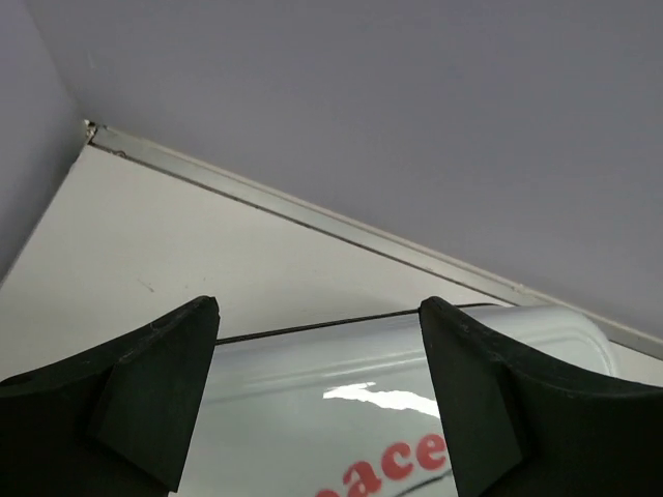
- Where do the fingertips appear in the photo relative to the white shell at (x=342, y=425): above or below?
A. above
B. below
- A
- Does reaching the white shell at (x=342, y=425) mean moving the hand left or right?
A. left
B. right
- B
